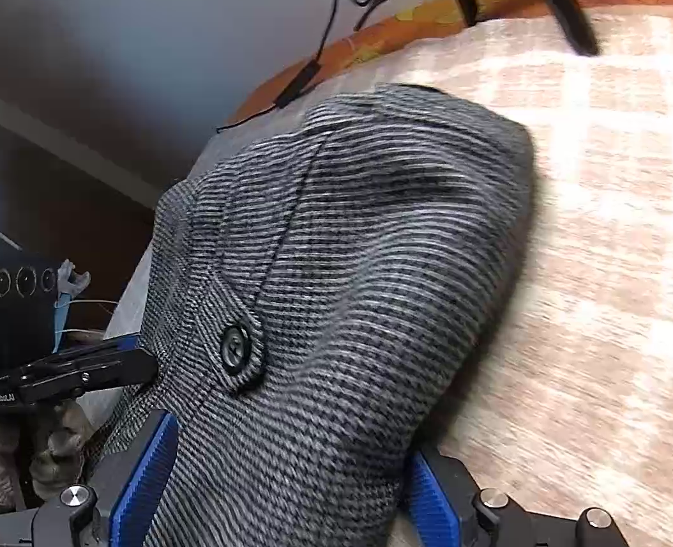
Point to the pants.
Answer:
(338, 298)

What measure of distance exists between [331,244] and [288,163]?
1.45 inches

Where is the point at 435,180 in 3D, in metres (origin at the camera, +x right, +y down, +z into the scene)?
(0.027, -0.025, 0.100)

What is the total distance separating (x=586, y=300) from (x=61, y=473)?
287 millimetres

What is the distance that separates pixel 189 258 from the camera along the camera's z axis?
0.572 feet

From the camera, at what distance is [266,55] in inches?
16.38

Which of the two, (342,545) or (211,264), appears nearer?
(342,545)

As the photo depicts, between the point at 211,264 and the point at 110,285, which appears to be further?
the point at 110,285

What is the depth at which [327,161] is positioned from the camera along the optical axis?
0.397 feet

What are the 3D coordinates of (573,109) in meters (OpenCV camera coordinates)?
(0.091, -0.063, 0.118)

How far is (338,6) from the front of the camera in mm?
298

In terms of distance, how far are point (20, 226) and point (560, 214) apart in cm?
169.5

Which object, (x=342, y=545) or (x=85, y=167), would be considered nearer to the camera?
(x=342, y=545)

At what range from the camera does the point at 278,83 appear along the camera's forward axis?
0.42 metres

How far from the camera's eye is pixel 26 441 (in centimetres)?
17.7

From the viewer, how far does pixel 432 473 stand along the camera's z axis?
0.08m

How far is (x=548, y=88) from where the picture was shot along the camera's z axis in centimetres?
13.1

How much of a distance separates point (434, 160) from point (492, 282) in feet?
0.12
